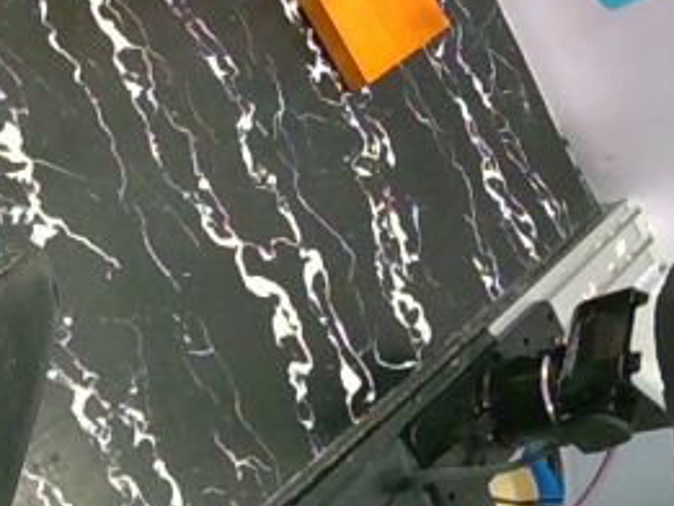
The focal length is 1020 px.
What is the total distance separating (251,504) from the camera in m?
0.58

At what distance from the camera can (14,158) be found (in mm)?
520

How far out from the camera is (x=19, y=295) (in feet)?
0.45

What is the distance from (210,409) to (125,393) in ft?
0.18

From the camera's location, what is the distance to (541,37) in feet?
2.90

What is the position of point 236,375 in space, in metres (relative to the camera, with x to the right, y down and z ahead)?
(-0.057, 0.068, 0.589)

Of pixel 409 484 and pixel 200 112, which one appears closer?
pixel 200 112

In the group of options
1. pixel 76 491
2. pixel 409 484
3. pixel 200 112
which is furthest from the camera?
pixel 409 484

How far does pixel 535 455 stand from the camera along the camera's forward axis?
69.6cm

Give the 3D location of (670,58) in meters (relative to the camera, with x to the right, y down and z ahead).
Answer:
(0.284, -0.166, 0.842)

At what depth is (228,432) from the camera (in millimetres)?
576

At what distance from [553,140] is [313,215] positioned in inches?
12.18

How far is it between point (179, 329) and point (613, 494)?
0.42 meters

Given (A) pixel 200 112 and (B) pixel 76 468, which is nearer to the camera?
(B) pixel 76 468

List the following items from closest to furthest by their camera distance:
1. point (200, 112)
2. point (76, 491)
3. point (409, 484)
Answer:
point (76, 491)
point (200, 112)
point (409, 484)

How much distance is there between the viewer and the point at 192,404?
0.56 metres

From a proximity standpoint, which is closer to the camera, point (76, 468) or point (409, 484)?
point (76, 468)

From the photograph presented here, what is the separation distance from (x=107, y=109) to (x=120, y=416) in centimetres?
16.7

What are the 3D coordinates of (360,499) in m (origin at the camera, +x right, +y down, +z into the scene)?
(0.015, 0.148, 0.633)

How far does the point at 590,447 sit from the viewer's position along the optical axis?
65.6cm

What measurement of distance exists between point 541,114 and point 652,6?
130 mm

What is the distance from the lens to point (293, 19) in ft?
2.23

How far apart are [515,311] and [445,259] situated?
0.257 feet
